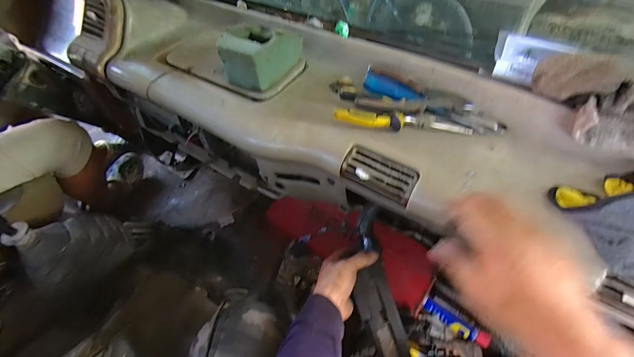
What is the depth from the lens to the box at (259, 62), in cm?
55.7
